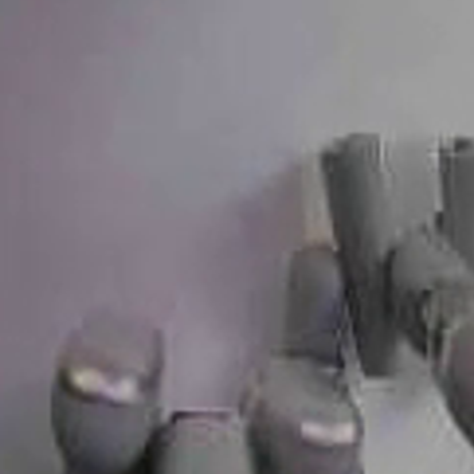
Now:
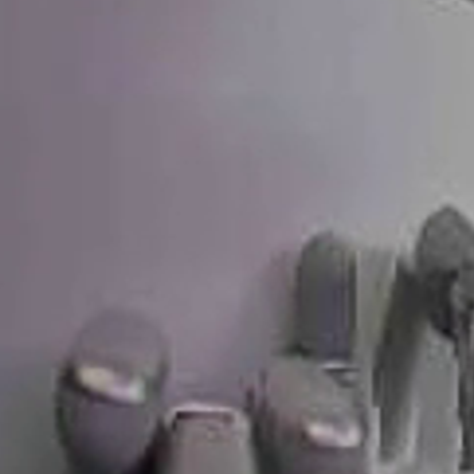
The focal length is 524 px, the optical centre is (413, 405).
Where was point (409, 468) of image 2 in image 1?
[407, 385]
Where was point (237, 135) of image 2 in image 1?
[175, 61]
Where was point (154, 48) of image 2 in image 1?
out of view
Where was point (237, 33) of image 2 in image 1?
out of view
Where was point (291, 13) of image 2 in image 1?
out of view
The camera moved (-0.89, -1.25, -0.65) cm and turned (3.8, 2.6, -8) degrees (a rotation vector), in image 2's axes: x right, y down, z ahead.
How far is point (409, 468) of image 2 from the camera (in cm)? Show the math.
Same point in image 1: (407, 385)
Lens distortion: too large to triangulate
Estimated depth ~ 18.9 cm
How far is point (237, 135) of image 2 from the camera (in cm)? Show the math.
Same point in image 1: (175, 61)
Lens distortion: too large to triangulate
Estimated depth ~ 10.6 cm
